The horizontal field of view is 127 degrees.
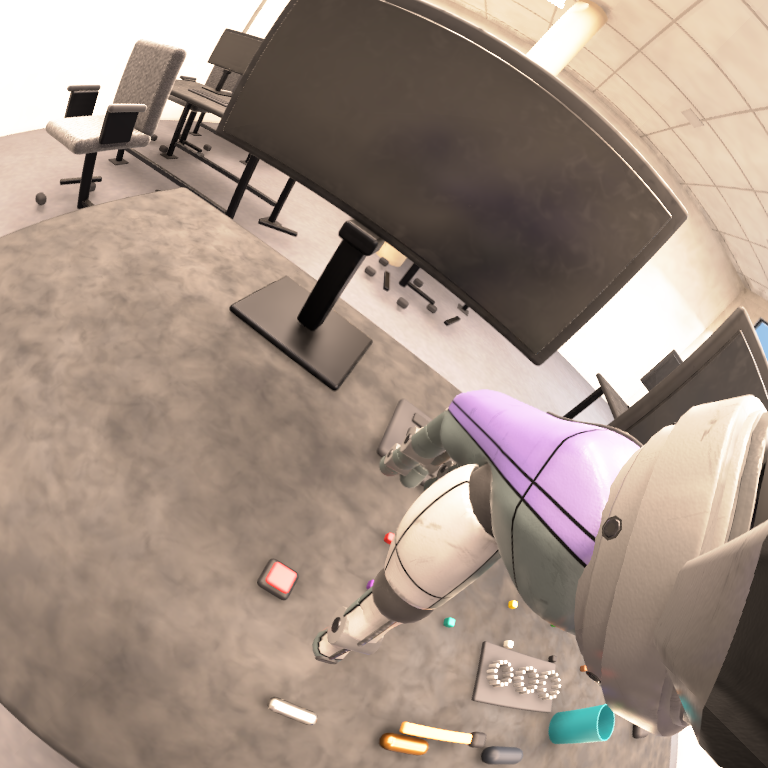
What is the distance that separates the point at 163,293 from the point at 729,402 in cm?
58.4

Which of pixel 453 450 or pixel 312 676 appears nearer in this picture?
pixel 453 450

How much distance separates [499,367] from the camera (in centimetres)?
304.3

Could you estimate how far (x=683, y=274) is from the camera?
372.4cm

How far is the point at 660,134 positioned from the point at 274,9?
5.228m

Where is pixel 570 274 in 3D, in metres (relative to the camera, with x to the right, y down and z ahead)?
(0.249, -0.146, 0.399)

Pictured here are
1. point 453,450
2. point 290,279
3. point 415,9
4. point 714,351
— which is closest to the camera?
point 453,450

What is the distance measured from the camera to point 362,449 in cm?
48.6

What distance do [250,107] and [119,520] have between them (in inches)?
22.50

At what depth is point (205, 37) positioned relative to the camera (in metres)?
2.178

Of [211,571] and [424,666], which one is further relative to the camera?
[424,666]

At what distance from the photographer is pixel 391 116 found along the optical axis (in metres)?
0.355

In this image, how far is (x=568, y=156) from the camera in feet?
1.051

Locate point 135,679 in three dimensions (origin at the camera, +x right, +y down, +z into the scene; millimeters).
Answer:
(-208, 247, 157)

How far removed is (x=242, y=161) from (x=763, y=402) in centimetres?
420.6

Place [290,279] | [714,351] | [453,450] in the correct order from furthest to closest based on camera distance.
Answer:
[290,279], [714,351], [453,450]

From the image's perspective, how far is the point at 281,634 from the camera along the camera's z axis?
0.263m

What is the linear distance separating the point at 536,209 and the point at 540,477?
42.1 centimetres

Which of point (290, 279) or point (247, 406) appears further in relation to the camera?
point (290, 279)

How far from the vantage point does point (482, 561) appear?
0.081 m

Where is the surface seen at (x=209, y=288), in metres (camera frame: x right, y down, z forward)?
(-0.290, -0.159, 0.509)

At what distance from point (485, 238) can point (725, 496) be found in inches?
17.51

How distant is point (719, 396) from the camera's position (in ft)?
1.287
